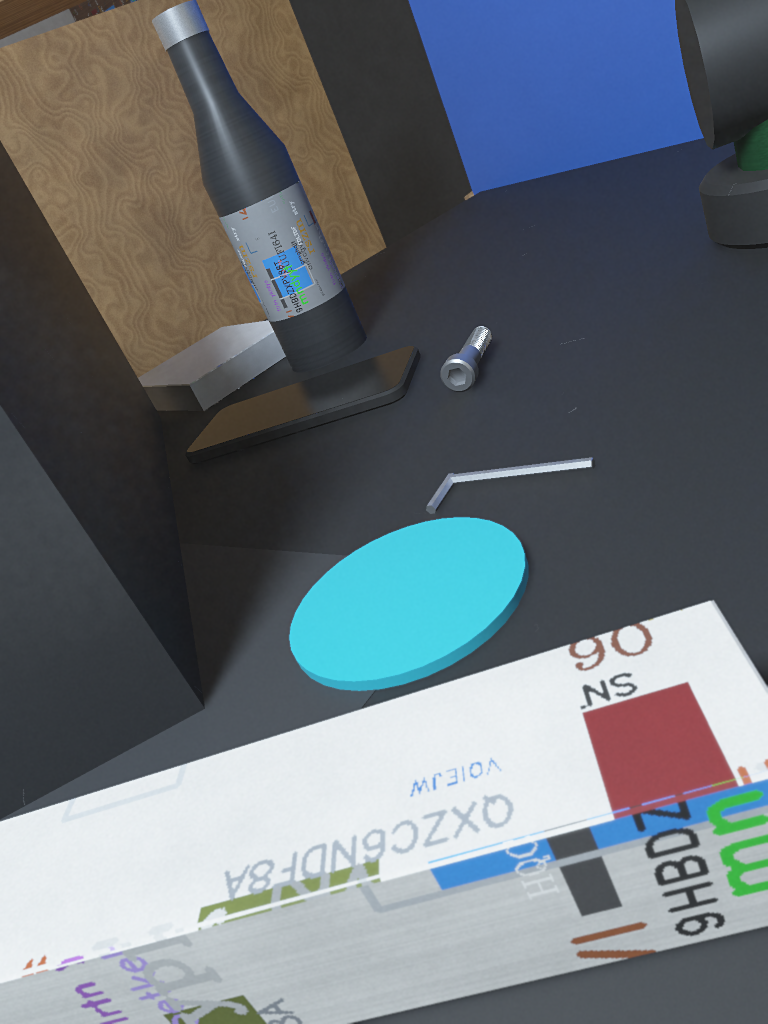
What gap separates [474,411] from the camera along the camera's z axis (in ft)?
1.292

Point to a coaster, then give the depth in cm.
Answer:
[409, 604], 26.7 cm

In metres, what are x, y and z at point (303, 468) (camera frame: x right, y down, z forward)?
(-0.042, -0.023, 0.419)

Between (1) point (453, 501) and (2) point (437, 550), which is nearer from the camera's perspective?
(2) point (437, 550)

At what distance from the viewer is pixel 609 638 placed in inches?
6.51

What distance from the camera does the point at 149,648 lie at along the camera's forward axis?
0.256 meters

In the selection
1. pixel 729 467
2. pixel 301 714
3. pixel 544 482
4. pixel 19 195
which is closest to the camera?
pixel 301 714

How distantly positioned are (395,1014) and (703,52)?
1.371 ft

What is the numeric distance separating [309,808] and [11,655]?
132mm

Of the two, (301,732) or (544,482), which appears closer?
(301,732)

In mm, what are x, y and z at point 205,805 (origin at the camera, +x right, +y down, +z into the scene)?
(-38, 62, 171)

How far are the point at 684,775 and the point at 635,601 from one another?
0.341ft

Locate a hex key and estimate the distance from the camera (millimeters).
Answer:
[506,475], 320 millimeters

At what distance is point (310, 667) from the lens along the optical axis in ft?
0.849

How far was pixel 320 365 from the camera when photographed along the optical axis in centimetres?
56.7

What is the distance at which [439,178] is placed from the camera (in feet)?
6.652

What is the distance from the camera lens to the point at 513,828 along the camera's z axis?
0.445ft

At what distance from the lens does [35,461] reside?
227 mm

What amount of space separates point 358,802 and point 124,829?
0.057 metres
